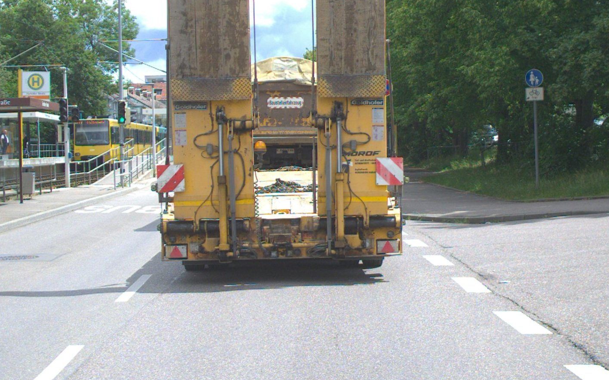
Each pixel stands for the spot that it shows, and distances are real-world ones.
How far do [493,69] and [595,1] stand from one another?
2910mm

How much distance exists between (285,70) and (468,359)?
639 inches

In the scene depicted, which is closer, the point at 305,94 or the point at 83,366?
the point at 83,366

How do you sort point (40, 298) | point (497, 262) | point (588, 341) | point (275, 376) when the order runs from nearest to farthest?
point (275, 376) → point (588, 341) → point (40, 298) → point (497, 262)

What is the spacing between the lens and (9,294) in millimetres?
14769

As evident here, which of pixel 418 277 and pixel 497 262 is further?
pixel 497 262

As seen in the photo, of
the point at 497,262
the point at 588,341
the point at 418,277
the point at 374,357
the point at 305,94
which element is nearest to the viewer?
the point at 374,357

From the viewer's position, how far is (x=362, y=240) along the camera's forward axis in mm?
15091

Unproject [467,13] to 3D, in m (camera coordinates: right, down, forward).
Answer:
(4.20, -4.52, 37.92)

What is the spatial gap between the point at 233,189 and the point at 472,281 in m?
2.72

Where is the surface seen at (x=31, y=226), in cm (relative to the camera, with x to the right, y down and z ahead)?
(-494, 66, 2660)

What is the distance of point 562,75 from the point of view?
37.6m

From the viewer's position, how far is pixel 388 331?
11.7m

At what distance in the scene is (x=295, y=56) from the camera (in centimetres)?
2630

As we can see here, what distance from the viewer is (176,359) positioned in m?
10.4

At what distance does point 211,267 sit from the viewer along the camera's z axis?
1644 centimetres

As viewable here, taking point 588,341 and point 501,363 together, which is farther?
point 588,341

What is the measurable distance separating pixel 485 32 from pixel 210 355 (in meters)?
25.4

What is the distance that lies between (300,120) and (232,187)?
11.3 m

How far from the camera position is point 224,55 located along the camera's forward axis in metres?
14.7

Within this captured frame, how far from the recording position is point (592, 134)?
4676cm

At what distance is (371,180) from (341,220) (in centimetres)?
50

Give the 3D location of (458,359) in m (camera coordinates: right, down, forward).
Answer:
(1.08, 1.18, 10.32)
